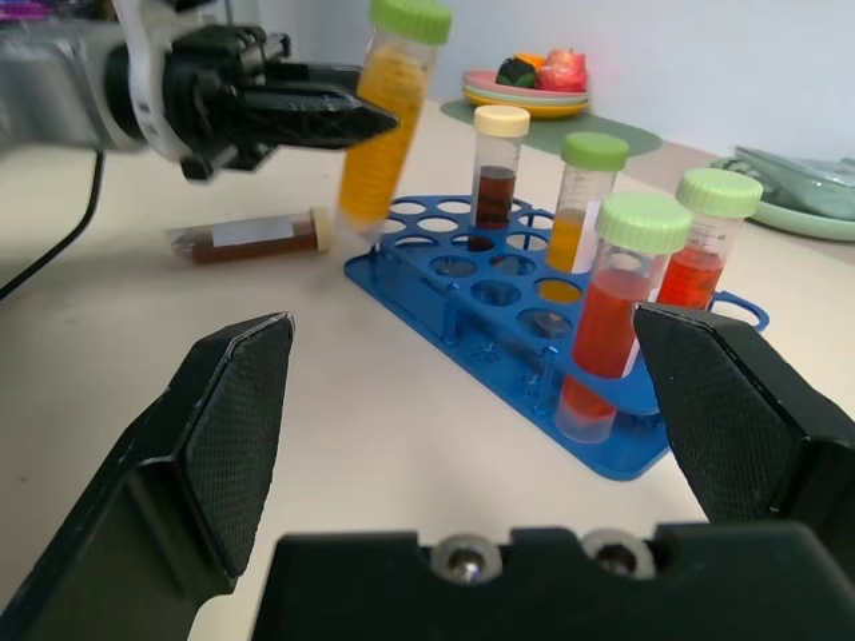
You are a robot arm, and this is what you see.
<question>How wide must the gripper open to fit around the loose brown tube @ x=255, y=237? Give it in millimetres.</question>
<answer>28 millimetres</answer>
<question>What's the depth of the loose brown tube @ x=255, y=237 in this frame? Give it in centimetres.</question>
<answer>37.6 centimetres</answer>
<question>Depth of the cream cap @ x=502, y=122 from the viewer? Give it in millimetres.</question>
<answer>312 millimetres</answer>
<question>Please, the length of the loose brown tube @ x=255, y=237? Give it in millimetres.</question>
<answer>108 millimetres</answer>
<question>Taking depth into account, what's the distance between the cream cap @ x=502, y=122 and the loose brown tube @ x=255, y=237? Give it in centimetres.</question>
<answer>18.8 centimetres</answer>
